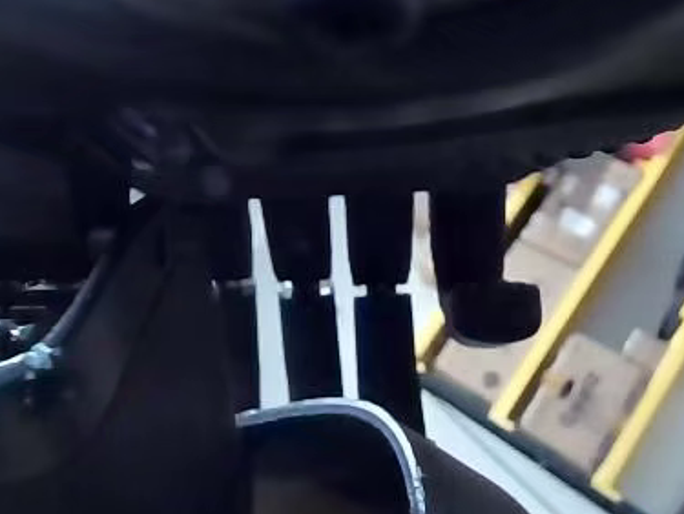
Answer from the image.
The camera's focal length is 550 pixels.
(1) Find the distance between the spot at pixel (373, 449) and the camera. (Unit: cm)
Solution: approx. 9.2 centimeters
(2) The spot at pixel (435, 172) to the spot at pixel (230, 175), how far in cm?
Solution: approx. 2.7 centimeters
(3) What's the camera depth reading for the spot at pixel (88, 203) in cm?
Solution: approx. 6.5 centimeters
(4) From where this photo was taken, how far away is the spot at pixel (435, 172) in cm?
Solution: approx. 7.5 centimeters
